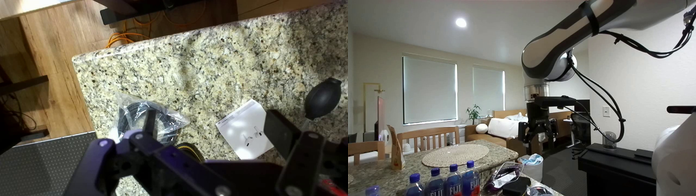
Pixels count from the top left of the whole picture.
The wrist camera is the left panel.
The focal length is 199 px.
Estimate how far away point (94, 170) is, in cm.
8.7
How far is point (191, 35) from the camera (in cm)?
40.8
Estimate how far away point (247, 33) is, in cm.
40.7
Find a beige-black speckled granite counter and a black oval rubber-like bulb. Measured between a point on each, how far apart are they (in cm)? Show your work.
Beige-black speckled granite counter: at (206, 73), depth ≈ 42.8 cm
Black oval rubber-like bulb: at (323, 98), depth ≈ 39.8 cm
Difference in the image plane ≈ 23.5 cm
Depth difference = 42.8 − 39.8 = 3.0 cm
Straight-line distance = √(difference in the image plane² + depth difference²) = √(23.5² + 3.0²) = 23.7 cm
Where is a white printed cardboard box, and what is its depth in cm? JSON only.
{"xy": [236, 128], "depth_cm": 41.3}
